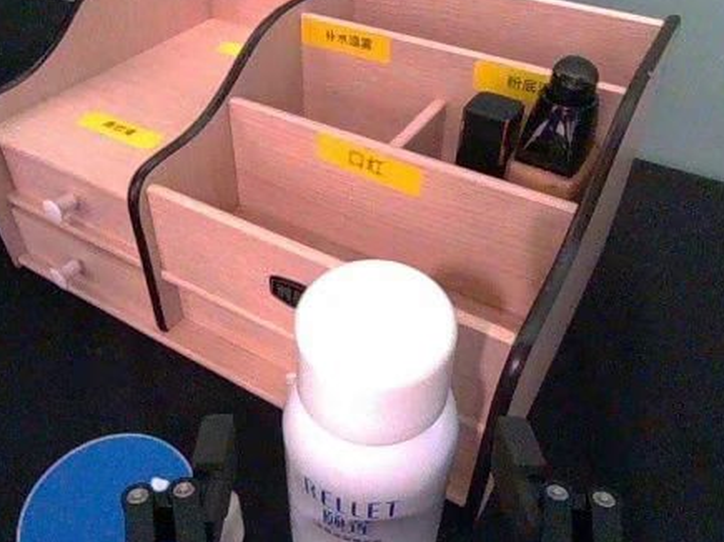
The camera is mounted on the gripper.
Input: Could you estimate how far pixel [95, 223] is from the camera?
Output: Estimated at 30.4 centimeters.
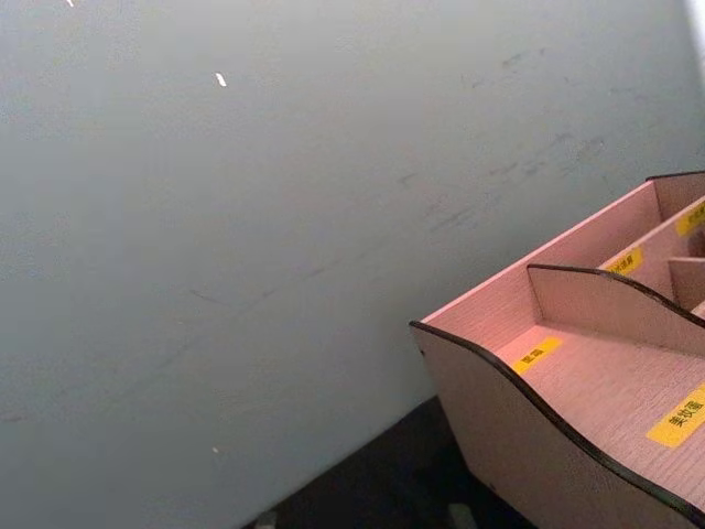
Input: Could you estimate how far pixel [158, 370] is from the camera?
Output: Estimated at 38.1 centimeters.
